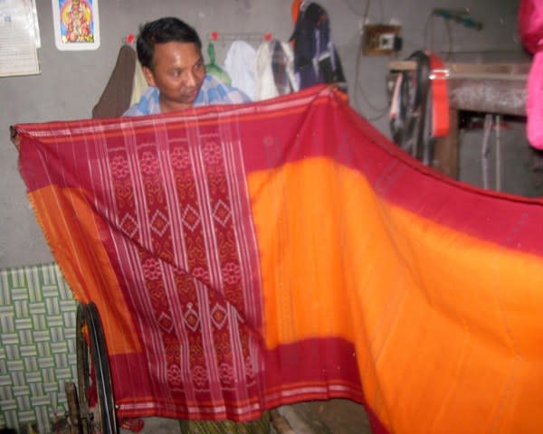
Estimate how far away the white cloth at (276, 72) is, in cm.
261.7
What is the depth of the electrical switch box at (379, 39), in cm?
286.7
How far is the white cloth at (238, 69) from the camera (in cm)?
260.0
